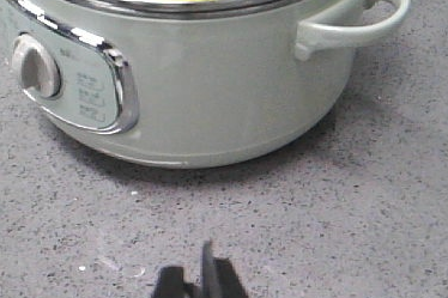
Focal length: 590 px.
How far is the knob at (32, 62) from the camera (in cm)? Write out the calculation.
True span: about 3.9 cm
Edge pixels: (19, 36), (49, 97)
Apparent span = sqrt((49 - 19)^2 + (97 - 36)^2) = 68 px
Distance from the camera = focal length * true span / apparent span = 590 * 3.9 / 68 = 33.8 cm
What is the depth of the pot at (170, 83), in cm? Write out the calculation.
True span: about 23.1 cm
Edge pixels: (1, 20), (401, 20)
Apparent span = 401 - 1 = 400 px
Distance from the camera = focal length * true span / apparent span = 590 * 23.1 / 400 = 34.1 cm
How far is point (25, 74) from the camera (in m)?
0.347
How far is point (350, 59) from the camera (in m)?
0.385
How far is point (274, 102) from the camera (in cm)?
35.0
